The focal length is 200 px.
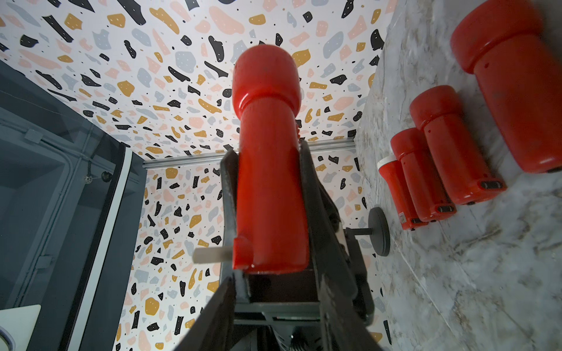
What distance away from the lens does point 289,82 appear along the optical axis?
0.393 feet

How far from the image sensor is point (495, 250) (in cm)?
19.4

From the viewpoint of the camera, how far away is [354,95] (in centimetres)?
58.7

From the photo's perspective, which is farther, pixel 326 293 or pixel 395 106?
pixel 395 106

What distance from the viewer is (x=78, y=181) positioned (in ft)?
6.445

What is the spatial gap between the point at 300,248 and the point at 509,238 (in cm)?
22.3

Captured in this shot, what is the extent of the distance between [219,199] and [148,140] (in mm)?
360

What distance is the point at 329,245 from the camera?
10.1 cm

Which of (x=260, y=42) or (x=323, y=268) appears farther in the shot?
(x=260, y=42)

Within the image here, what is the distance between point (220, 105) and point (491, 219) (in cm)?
63.3

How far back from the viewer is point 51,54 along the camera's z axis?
1.591ft

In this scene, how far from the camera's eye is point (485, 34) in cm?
14.6

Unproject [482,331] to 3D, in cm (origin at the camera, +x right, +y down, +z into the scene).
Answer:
(22.6, 16.1, 21.5)

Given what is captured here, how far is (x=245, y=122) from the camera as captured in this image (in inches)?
4.53

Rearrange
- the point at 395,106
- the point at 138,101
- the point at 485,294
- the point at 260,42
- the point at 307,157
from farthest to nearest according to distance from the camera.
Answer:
the point at 138,101 > the point at 260,42 > the point at 395,106 > the point at 485,294 > the point at 307,157

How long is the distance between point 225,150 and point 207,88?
0.316m

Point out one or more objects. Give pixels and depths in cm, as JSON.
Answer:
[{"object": "flashlight", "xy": [267, 152], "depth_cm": 9.9}, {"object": "plug", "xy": [243, 252], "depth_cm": 8.3}]

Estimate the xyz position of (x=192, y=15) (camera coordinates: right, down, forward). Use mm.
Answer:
(-174, -307, 406)
